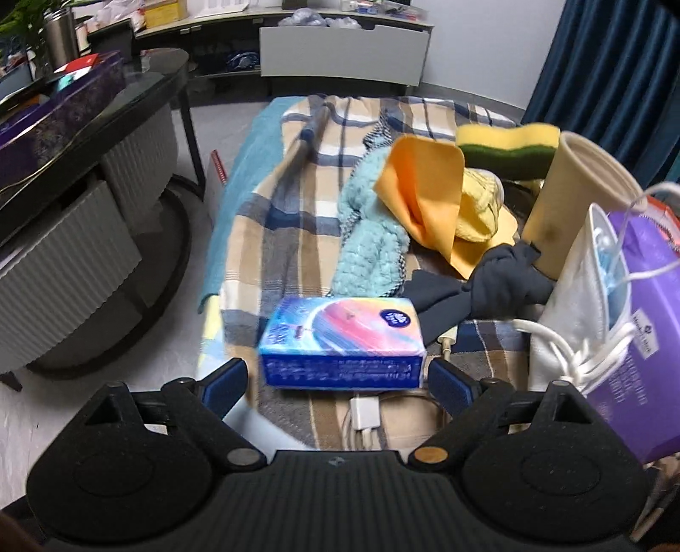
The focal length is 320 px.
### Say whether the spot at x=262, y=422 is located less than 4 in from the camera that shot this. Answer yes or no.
no

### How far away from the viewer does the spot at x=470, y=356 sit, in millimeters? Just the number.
159

